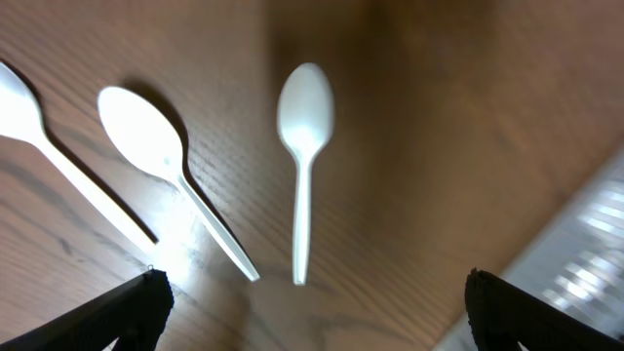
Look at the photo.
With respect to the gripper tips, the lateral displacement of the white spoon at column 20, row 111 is seven inches to the left.
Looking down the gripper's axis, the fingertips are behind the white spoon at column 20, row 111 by five inches.
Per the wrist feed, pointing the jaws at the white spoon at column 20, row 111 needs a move up.
